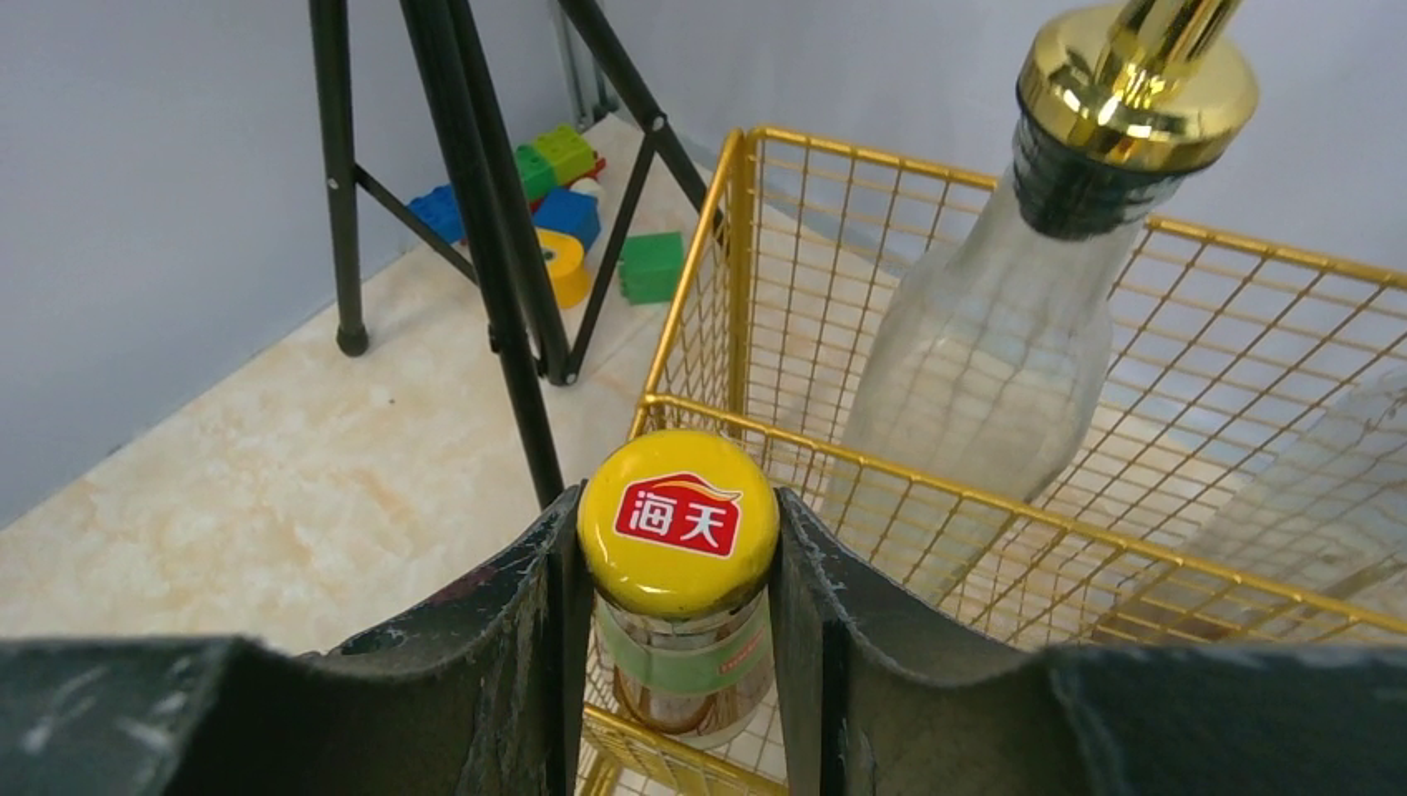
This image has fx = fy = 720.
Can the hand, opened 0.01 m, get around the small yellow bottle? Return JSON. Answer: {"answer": false}
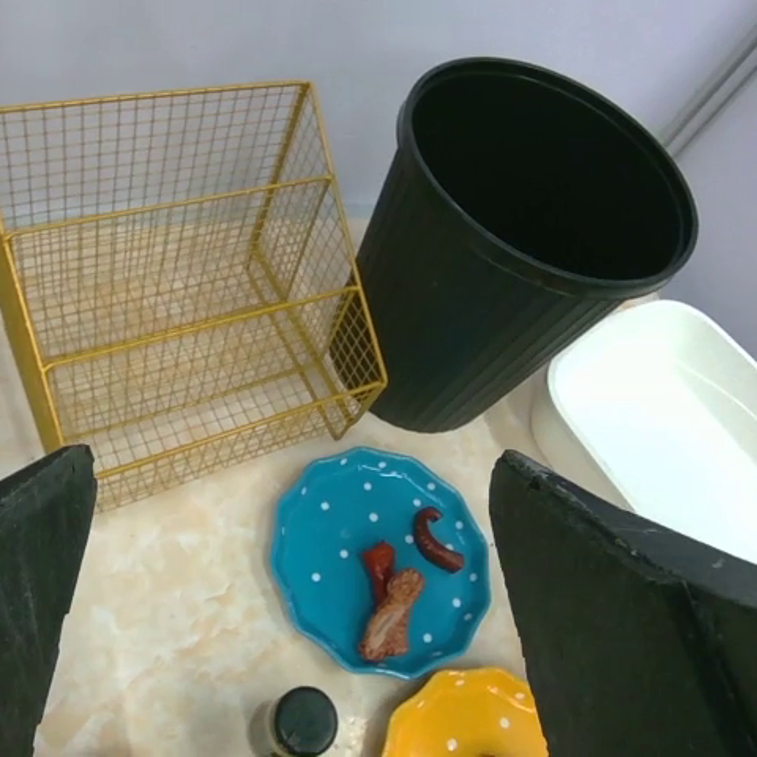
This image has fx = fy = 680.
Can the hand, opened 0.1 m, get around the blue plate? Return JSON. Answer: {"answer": false}
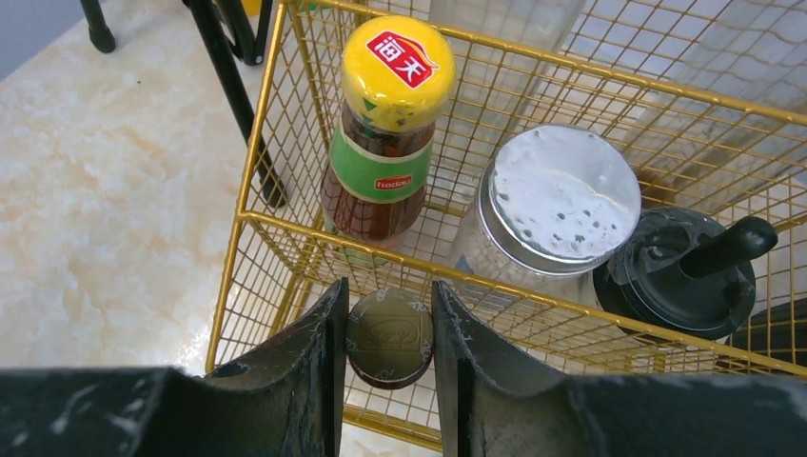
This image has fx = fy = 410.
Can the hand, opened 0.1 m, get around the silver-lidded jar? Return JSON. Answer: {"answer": true}
